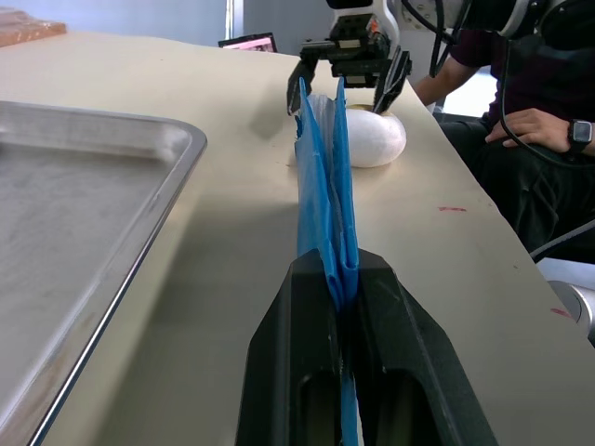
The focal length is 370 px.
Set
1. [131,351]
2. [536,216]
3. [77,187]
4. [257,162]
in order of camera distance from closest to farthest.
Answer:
[131,351] → [77,187] → [257,162] → [536,216]

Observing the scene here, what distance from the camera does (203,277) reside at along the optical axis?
179 millimetres

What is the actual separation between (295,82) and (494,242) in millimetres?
214

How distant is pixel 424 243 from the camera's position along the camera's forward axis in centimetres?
22.0

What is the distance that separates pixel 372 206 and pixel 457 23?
18.9 cm

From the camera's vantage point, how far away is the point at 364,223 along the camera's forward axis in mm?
232

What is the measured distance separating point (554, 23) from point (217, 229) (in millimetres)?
327

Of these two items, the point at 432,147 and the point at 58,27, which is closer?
the point at 432,147

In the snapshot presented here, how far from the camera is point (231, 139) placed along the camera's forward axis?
12.35 inches

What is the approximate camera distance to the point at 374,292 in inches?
2.71

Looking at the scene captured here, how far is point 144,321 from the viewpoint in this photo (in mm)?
156

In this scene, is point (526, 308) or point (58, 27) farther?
point (58, 27)

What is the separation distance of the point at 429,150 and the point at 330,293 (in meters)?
0.307

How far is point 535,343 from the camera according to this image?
0.540 ft

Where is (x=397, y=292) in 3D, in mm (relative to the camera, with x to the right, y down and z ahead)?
(19, 13, 69)

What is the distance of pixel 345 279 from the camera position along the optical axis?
7.2 cm

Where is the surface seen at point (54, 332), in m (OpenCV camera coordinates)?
(-0.099, 0.045, 0.146)
